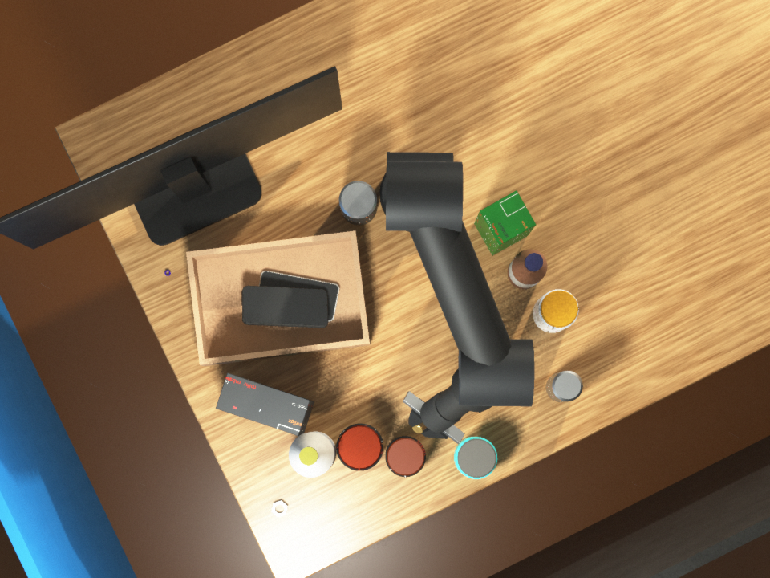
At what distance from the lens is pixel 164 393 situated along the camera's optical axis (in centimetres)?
399.6

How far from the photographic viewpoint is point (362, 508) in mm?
3324

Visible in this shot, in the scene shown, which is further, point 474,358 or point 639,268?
point 639,268

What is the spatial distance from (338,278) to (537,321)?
36.6cm

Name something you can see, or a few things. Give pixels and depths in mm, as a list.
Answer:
- monitor (187, 167): 3085 mm
- can (358, 202): 3240 mm

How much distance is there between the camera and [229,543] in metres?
3.974

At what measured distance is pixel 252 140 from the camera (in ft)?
10.490

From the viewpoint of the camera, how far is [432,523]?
156.57 inches

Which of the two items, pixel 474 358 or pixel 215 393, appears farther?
pixel 215 393

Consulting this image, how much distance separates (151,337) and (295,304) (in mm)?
778

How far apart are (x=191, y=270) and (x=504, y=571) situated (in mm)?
1075

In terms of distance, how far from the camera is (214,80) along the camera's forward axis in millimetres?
3378

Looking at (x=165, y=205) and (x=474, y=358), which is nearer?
(x=474, y=358)

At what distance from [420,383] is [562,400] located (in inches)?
10.88

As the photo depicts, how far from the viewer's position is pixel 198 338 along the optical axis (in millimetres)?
3270

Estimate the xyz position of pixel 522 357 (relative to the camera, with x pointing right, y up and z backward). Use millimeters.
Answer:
(211, -105, -2871)

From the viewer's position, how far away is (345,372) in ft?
10.961

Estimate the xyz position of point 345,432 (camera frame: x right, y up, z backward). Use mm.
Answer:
(-68, -246, -3205)
